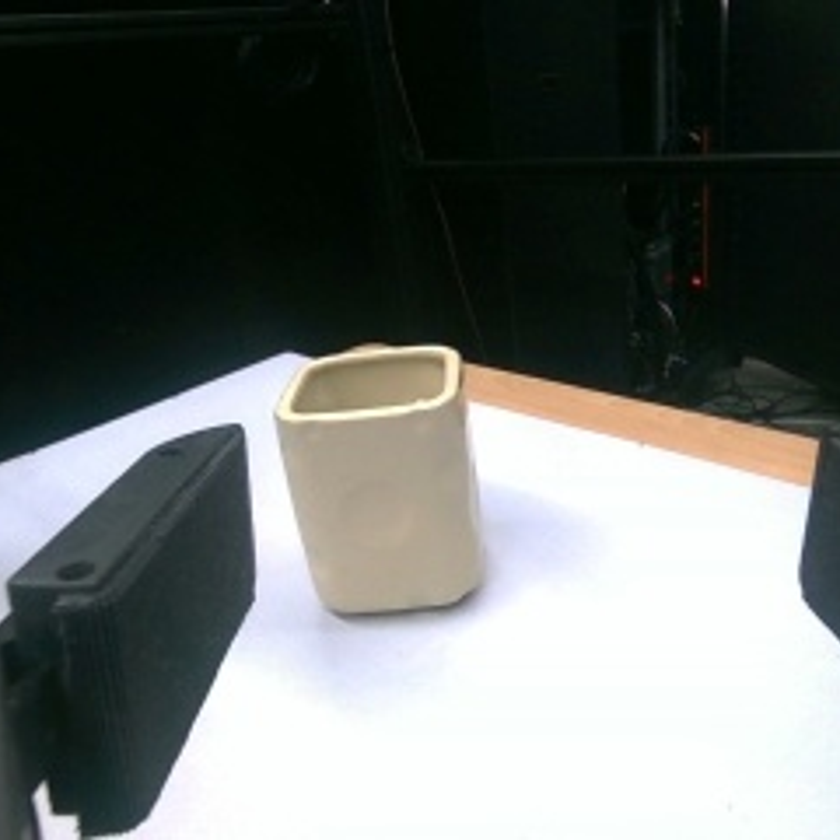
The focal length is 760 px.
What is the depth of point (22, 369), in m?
1.120
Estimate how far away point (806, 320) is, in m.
1.906
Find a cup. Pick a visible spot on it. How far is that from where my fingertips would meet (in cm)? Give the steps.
Where the fingertips would meet: pixel (504, 464), depth ≈ 11.2 cm
Cup: pixel (379, 477), depth ≈ 32.5 cm
Forward = object depth - fingertip depth = 32.5 - 11.2 = 21.3 cm
Right of the fingertips ≈ -3.6 cm
Down from the fingertips ≈ 1.8 cm
Straight-line distance = √(forward² + right² + down²) = √(21.3² + (-3.6)² + 1.8²) = 21.7 cm
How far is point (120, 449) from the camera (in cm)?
58.8
